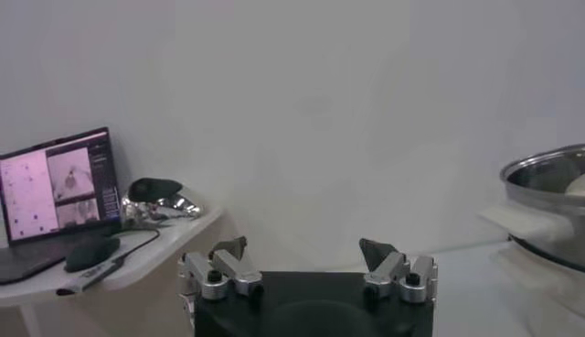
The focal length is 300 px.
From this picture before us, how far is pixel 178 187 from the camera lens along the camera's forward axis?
27.24 inches

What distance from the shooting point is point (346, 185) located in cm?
70.0

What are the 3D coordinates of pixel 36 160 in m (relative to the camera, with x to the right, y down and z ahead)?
(-0.685, -0.024, 0.790)

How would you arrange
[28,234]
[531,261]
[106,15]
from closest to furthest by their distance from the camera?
[531,261] → [106,15] → [28,234]

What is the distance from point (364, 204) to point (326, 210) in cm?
8.8

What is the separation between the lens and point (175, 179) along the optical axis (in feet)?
2.486

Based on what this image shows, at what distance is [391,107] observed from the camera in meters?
0.662

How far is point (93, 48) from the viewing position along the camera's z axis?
2.425ft

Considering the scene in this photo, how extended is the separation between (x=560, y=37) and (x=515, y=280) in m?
0.551

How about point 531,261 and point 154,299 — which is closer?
point 531,261

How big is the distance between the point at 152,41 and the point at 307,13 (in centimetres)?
37.6

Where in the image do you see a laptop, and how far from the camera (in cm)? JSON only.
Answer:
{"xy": [58, 189], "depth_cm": 77.6}

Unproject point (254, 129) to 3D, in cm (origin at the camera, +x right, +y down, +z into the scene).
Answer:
(-9.3, -9.5, 71.1)

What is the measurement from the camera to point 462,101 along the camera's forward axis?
640mm

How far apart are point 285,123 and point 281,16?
23.4 cm

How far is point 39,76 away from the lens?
2.535 ft

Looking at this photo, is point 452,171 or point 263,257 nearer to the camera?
point 452,171

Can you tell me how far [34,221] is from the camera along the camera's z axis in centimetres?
79.3
